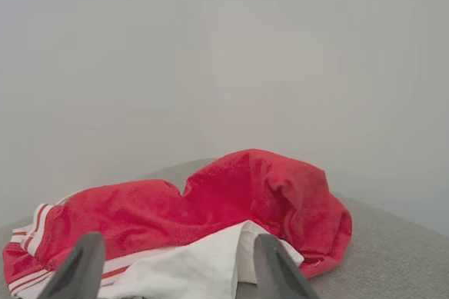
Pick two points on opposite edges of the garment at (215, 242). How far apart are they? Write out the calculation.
Real span ~ 27.5 cm
Opposite edges: (13, 293), (346, 210)
Span in the image = sqrt((346 - 13)**2 + (293 - 210)**2) = 343 px
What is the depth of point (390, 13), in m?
0.427
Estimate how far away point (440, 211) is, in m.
0.448
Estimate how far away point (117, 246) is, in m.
0.294
